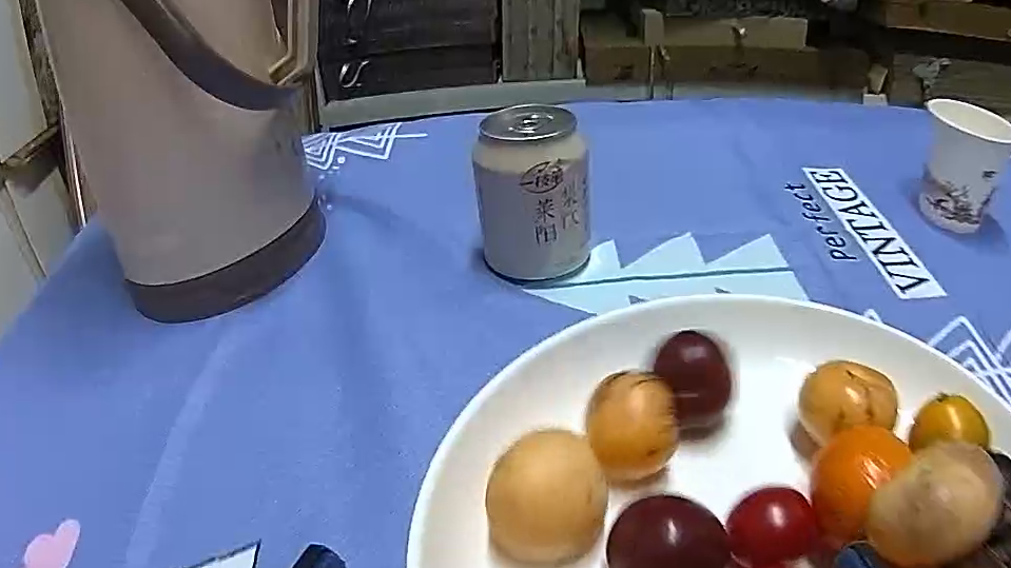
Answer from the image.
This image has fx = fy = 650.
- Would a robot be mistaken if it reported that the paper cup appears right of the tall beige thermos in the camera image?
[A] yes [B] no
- B
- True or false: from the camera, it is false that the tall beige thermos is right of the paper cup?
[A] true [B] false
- A
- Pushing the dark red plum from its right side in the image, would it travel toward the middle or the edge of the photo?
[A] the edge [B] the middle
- B
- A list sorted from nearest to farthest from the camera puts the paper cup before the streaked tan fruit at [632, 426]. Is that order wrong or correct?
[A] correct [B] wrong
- B
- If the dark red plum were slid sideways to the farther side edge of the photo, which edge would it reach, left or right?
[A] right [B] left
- B
